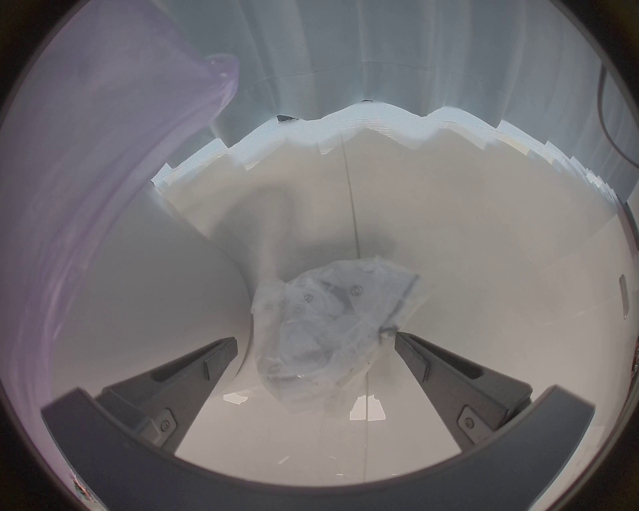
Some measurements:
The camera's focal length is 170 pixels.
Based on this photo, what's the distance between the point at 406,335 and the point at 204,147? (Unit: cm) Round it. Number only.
58
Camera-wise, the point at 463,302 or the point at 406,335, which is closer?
point at 406,335
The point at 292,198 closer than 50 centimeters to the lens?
Yes.
